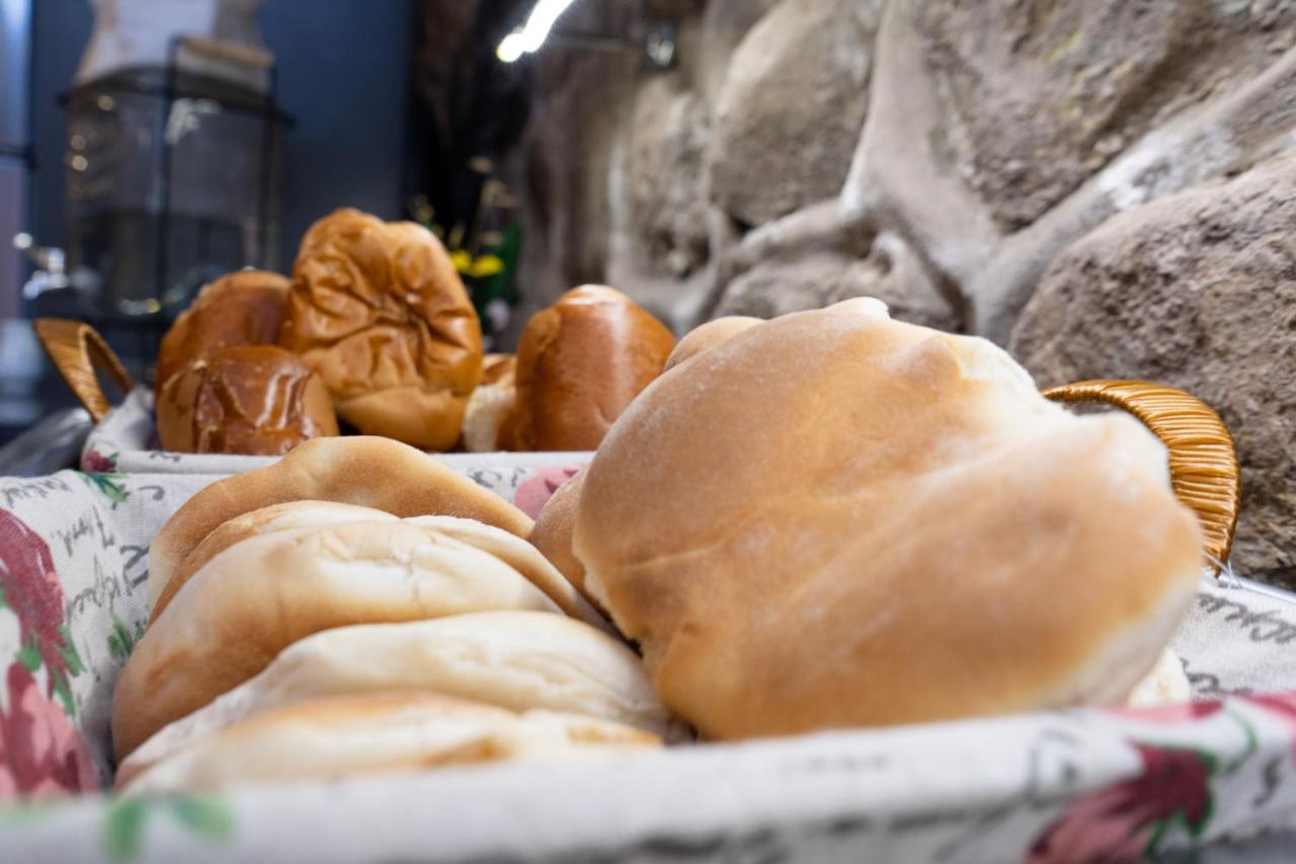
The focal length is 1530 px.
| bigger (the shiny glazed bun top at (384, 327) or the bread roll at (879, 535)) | The bread roll. |
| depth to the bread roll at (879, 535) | 0.312 m. |
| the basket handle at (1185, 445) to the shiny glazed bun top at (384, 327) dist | 0.340 m. |
